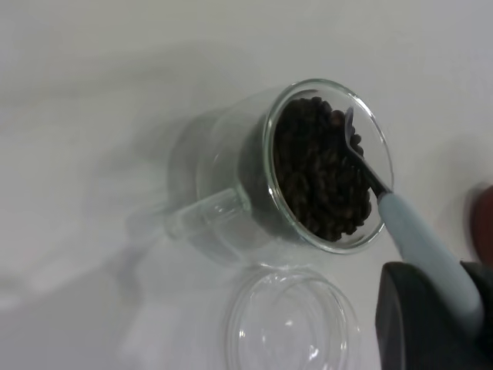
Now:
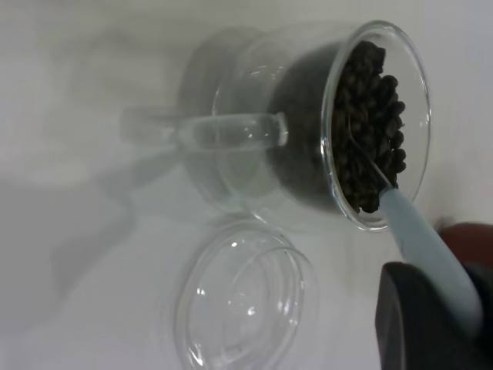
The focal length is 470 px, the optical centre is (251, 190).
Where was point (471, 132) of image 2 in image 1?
[474, 94]
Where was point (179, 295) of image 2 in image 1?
[225, 349]
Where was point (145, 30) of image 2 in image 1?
[123, 156]
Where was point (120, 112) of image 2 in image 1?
[125, 225]
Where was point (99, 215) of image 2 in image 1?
[135, 309]
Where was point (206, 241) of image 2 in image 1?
[234, 296]
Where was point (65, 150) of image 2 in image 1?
[92, 271]
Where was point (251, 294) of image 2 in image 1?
[292, 325]
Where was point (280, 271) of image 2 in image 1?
[313, 297]
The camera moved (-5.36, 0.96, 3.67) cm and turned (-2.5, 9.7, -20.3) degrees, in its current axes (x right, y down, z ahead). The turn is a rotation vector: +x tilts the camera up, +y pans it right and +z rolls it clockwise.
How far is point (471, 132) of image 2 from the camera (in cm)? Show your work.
Same point in image 1: (474, 94)
Lens distortion: small
Without the rotation = (474, 94) rotated by (2.5, -9.7, 20.3) degrees = (407, 145)
Disparity in x = 407 − 471 = -64 px
Pixels from centre = 407 − 251 = 156 px
Depth = (focal length × move right − pixels from centre × move ahead) / disparity = (470 × (-5.36) − 156 × 3.67) / (-64) = (-2519.2 − 572.52) / (-64) = -3091.72 / (-64) = 48.3 cm
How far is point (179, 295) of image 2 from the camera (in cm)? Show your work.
Same point in image 1: (225, 349)
Lens distortion: small
Without the rotation = (225, 349) rotated by (2.5, -9.7, 20.3) degrees = (94, 298)
Disparity in x = 94 − 179 = -85 px
Pixels from centre = 94 − 251 = -157 px
Depth = (focal length × move right − pixels from centre × move ahead) / disparity = (470 × (-5.36) − (-157) × 3.67) / (-85) = (-2519.2 − (-576.19)) / (-85) = -1943.01 / (-85) = 22.9 cm
